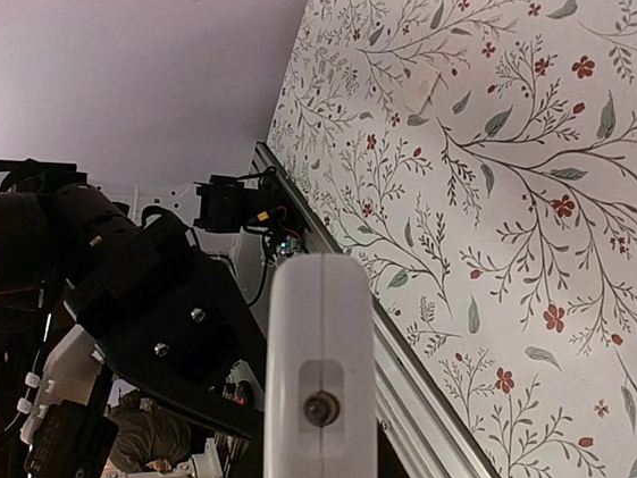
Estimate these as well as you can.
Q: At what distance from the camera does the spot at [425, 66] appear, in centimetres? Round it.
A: about 35 cm
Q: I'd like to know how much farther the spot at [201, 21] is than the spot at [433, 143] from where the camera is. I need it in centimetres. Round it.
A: about 28 cm
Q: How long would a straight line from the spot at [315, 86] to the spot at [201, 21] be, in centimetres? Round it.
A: about 27 cm
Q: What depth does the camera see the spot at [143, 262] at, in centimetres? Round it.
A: about 15 cm
